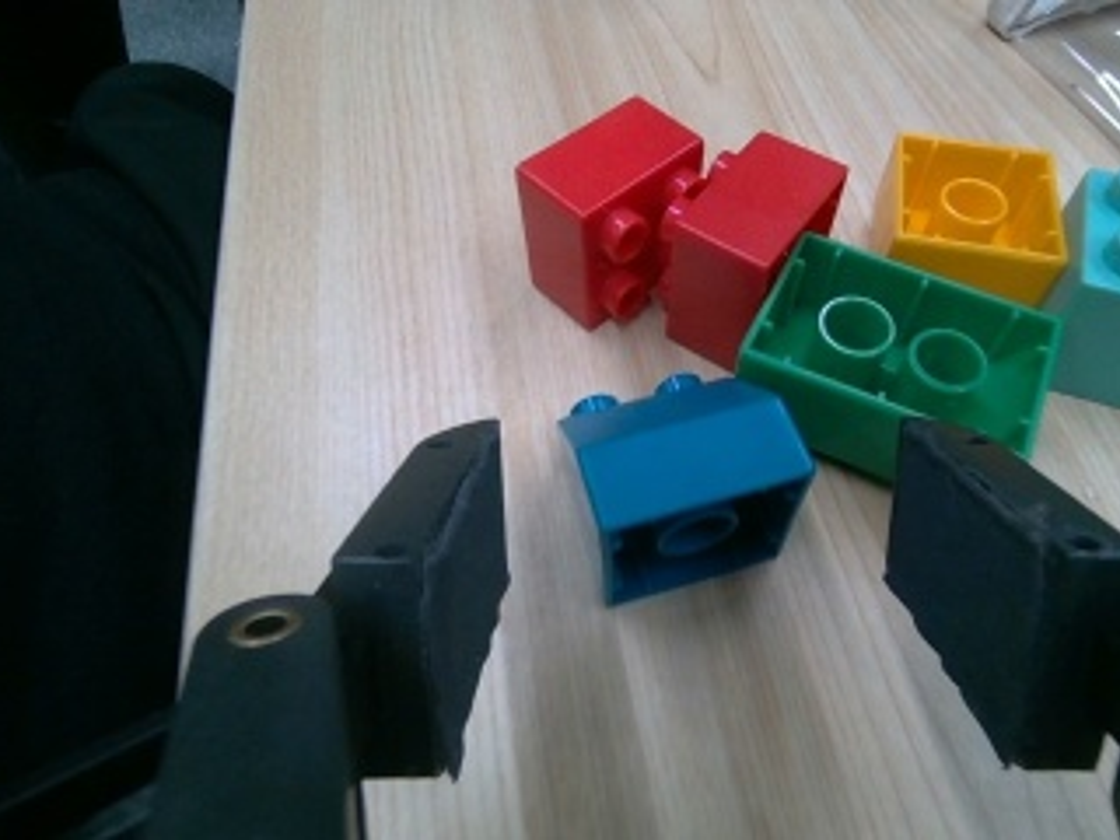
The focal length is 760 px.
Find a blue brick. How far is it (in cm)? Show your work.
Position in the image: (691, 481)
Endpoints: (593, 509), (805, 448)
Apparent size = √((805 - 593)² + (509 - 448)²) = 221 px
True size ≈ 3.2 cm
Distance = focal length · true size / apparent size = 760 · 3.2 / 221 = 11.0 cm
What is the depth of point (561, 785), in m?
0.11
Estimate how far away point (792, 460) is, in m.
0.11
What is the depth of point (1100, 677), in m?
0.07
